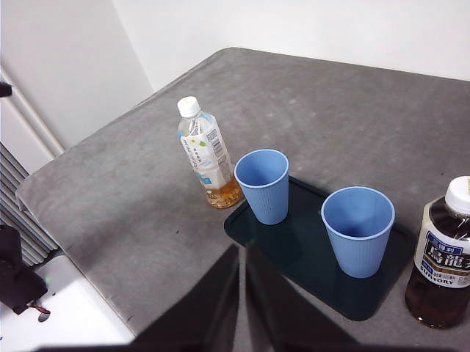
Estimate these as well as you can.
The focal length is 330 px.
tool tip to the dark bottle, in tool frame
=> Relative to the jaws and in their own frame, the dark bottle is 18.9 centimetres right, 10.8 centimetres down and 15.2 centimetres forward.
